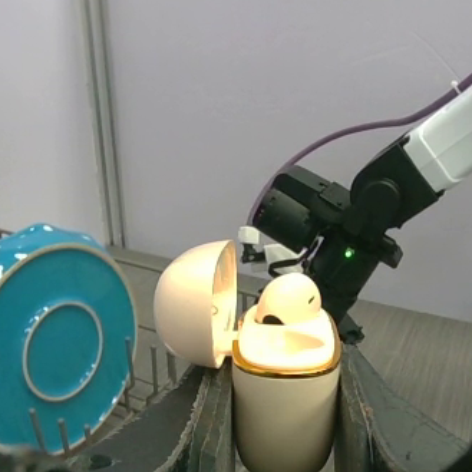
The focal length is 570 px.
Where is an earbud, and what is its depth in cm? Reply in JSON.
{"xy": [291, 300], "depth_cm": 12.5}
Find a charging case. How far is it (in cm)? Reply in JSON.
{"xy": [286, 365], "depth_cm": 10.8}
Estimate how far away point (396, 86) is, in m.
0.759
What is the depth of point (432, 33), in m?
0.719
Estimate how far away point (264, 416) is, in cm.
11.1
